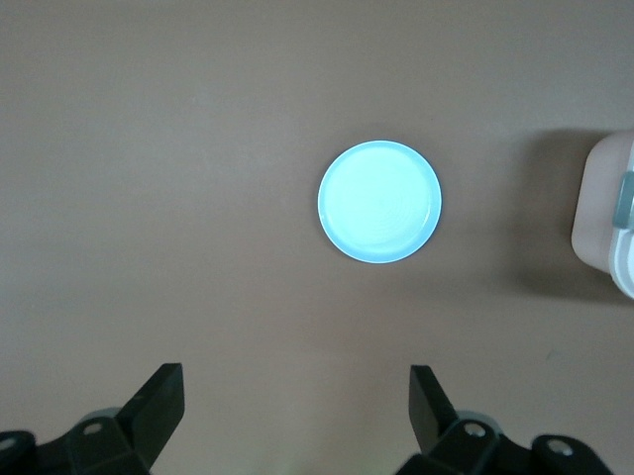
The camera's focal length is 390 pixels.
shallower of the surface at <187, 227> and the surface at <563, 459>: surface at <563, 459>
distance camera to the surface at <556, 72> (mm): 554
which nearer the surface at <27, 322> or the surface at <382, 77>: surface at <382, 77>
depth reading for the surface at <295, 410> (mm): 665
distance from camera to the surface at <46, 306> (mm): 671
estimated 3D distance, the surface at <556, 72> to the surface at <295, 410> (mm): 673
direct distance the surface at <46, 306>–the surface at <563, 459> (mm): 796
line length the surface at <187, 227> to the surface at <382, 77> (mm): 387
